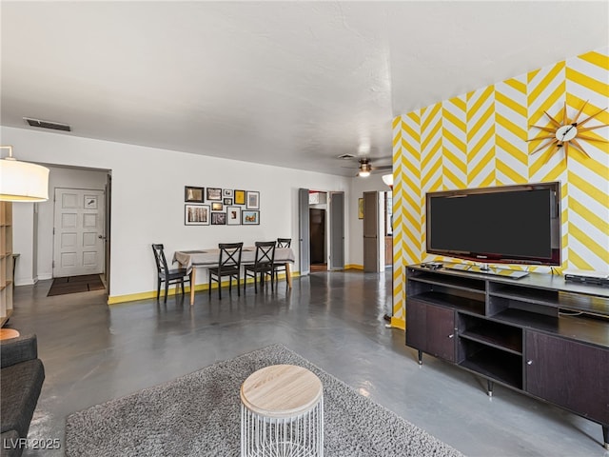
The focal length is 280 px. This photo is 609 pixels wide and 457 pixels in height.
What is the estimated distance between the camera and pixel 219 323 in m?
3.59

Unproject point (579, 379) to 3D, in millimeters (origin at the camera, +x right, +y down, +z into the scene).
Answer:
(1573, 861, 1625)

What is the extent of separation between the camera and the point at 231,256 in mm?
4871

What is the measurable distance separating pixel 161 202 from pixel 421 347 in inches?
179

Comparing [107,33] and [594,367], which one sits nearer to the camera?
[594,367]

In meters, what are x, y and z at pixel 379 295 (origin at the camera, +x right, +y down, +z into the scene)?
(1.28, 1.15, 4.89)

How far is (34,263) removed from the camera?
6055 millimetres

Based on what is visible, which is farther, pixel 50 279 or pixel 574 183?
pixel 50 279

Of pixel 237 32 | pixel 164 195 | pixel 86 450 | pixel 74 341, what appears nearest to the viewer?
pixel 86 450

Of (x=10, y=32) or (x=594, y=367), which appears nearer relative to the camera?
(x=594, y=367)

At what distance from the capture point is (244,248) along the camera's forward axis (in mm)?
5602

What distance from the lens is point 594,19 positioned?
69.7 inches

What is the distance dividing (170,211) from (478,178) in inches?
184

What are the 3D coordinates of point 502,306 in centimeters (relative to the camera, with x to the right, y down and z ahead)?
(152, 59, 218)

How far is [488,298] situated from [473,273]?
22 cm

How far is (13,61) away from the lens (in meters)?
2.22

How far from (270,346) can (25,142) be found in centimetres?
423

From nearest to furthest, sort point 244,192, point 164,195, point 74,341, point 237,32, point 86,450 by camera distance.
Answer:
point 86,450, point 237,32, point 74,341, point 164,195, point 244,192

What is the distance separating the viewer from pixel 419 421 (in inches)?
71.1

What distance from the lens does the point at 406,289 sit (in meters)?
2.62

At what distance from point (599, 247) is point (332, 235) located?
18.9 feet

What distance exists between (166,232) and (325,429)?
14.2 ft

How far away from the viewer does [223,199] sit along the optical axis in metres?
5.68
